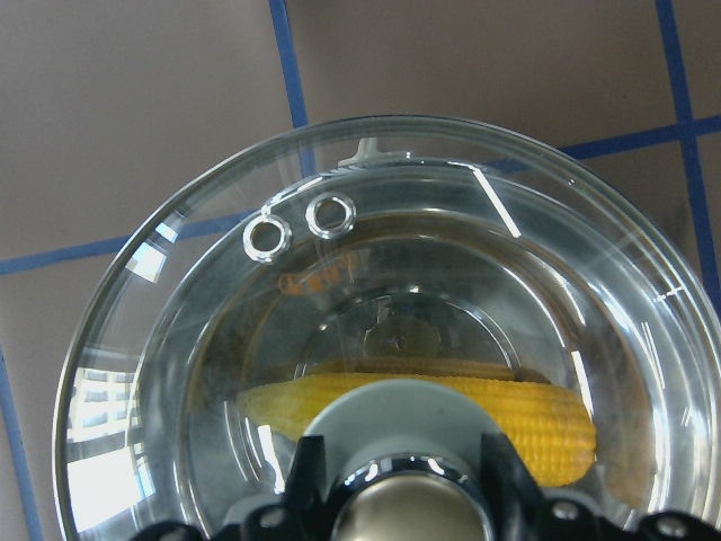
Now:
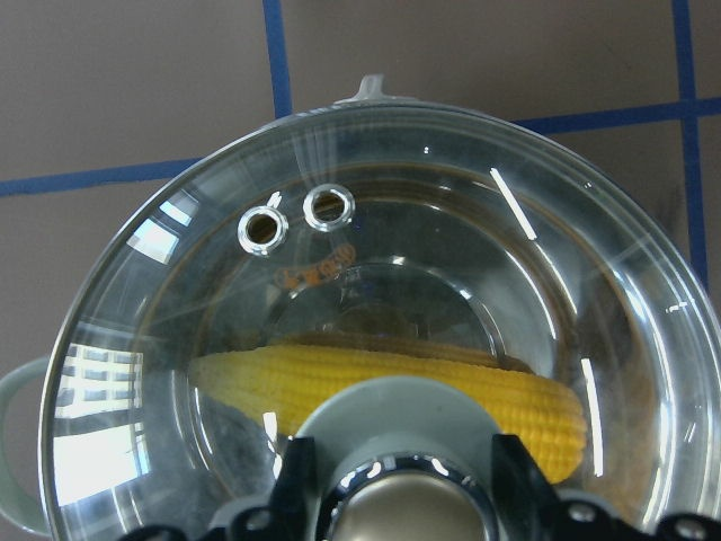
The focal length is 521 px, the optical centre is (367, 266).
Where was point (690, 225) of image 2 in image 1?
[698, 239]
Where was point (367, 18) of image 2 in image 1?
[378, 76]
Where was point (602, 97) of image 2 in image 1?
[601, 126]
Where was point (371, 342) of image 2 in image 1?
[395, 368]
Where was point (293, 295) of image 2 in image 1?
[323, 328]
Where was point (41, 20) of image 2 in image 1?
[100, 106]
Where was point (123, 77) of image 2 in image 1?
[171, 147]
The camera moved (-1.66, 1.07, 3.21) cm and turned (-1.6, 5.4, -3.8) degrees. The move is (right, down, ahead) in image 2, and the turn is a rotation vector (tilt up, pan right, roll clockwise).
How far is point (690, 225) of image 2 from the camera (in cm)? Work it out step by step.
In image 1: (698, 239)
Lens distortion: small
Without the rotation = (698, 239) rotated by (1.6, -5.4, 3.8) degrees = (635, 246)
Parallax in x = 635 − 690 = -55 px
Pixels from centre = 635 − 367 = 268 px
Depth = (focal length × move right − pixels from centre × move ahead) / parallax = (521 × (-1.66) − 268 × 3.21) / (-55) = (-864.86 − 860.28) / (-55) = -1725.14 / (-55) = 31.4 cm
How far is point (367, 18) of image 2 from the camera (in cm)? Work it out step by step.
In image 1: (378, 76)
Lens distortion: small
Without the rotation = (378, 76) rotated by (1.6, -5.4, 3.8) degrees = (342, 59)
Parallax in y = 59 − 18 = 41 px
Pixels from centre = 59 − 266 = -207 px
Depth = (focal length × move down − pixels from centre × move ahead) / parallax = (521 × 1.07 − (-207) × 3.21) / 41 = (557.47 − (-664.47)) / 41 = 1221.94 / 41 = 29.8 cm
